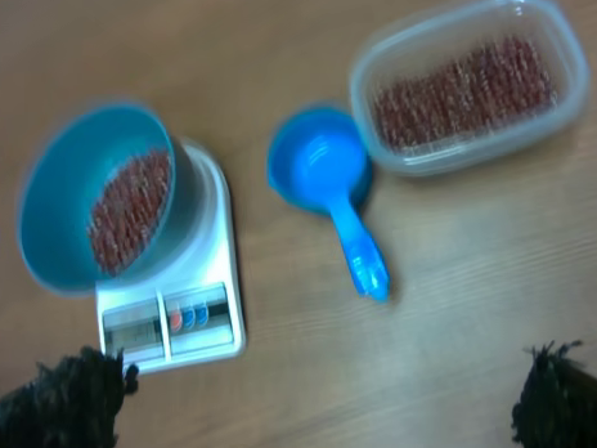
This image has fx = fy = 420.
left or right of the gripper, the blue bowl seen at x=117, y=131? Left.
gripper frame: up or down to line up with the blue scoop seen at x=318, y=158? Down.
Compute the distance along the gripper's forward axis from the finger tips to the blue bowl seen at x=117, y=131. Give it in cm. 32.2 centimeters.
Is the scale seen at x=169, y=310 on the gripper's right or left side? Left.
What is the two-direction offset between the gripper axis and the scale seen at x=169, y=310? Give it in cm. 14.9 centimeters to the left, 16.6 centimeters down.
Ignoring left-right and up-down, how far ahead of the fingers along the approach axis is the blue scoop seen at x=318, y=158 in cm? 31.5 centimeters.
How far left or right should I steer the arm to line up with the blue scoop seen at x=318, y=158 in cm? 1.1 centimeters to the left.
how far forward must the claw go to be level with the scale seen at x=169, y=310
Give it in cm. 24.5 centimeters.
